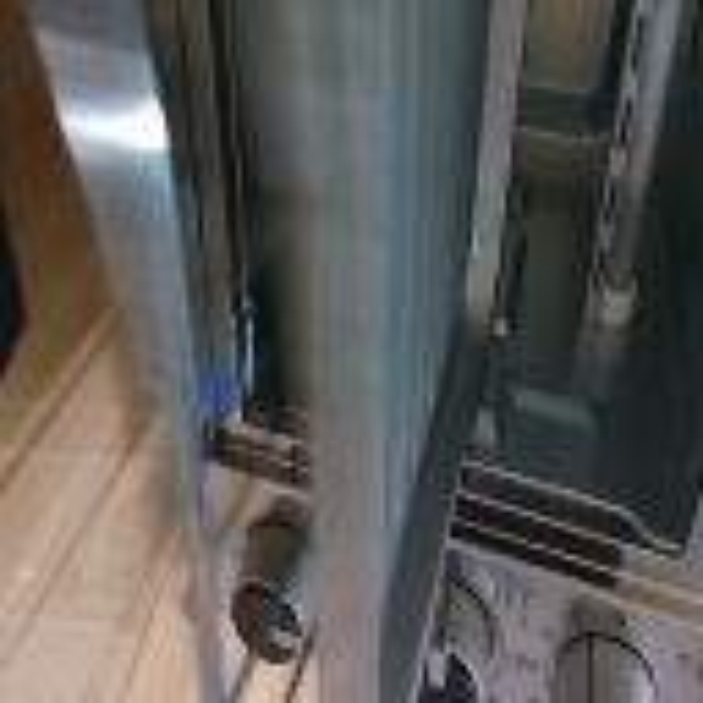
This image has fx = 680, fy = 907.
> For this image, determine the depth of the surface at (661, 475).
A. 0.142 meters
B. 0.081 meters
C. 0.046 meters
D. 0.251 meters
D
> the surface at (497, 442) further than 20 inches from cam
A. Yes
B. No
B
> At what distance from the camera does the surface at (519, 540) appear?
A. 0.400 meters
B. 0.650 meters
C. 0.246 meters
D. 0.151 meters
C
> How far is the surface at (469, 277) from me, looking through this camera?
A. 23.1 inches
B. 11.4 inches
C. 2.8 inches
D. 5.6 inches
B
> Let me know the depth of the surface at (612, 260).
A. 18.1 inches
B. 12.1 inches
B
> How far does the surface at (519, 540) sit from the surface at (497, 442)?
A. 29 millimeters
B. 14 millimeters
A
